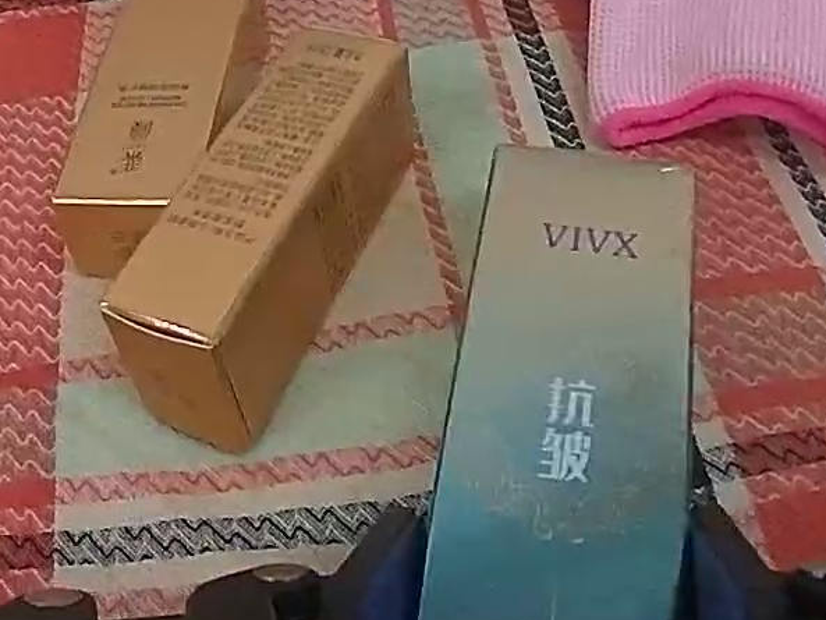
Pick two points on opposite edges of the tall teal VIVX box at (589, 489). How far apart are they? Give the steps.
True span: about 3.5 cm
Edge pixels: (438, 477), (686, 498)
Span in the image = sqrt((686 - 438)^2 + (498 - 477)^2) = 249 px
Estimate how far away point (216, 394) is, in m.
0.16
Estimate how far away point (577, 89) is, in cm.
24.2
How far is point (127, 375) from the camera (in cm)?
18.5
